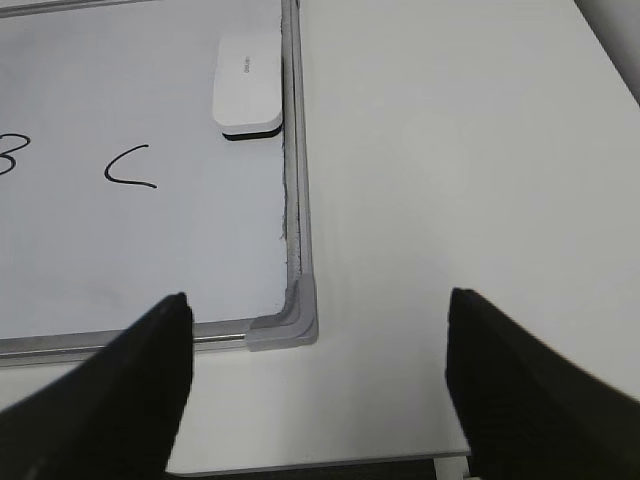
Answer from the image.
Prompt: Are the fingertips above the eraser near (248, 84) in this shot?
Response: No

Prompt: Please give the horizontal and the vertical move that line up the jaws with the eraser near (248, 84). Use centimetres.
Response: 5.5 cm left; 0.3 cm up

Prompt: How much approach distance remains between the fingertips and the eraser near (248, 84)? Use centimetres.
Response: Roughly 35.1 cm

